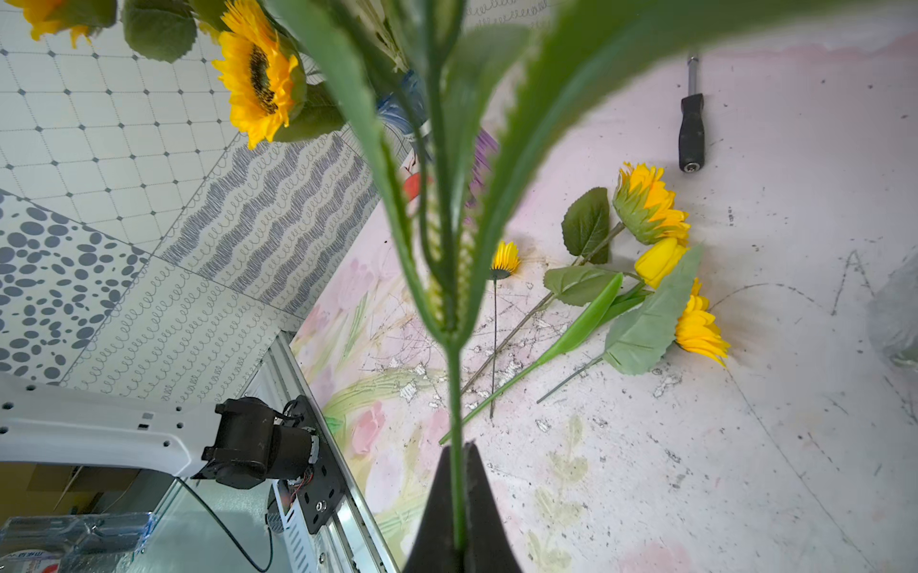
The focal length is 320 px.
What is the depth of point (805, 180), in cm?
26.9
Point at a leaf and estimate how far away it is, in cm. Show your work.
Pixel: (584, 225)
Edge pixels: (583, 195), (589, 252)
Size in the image = √((589 − 583)² + (252 − 195)²) = 57 px
True size ≈ 5.7 cm
Distance = focal length × true size / size in the image = 320 × 5.7 / 57 = 32.0 cm
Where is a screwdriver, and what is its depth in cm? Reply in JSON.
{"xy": [693, 104], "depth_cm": 33.6}
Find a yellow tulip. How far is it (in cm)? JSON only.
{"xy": [658, 261], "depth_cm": 28.1}
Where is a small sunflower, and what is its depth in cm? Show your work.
Pixel: (642, 201)
Edge pixels: (625, 163), (665, 237)
Size in the image = √((665 − 625)² + (237 − 163)²) = 84 px
True size ≈ 7.7 cm
Distance = focal length × true size / size in the image = 320 × 7.7 / 84 = 29.3 cm
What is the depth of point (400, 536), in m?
0.350
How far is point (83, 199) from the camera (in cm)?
46.8
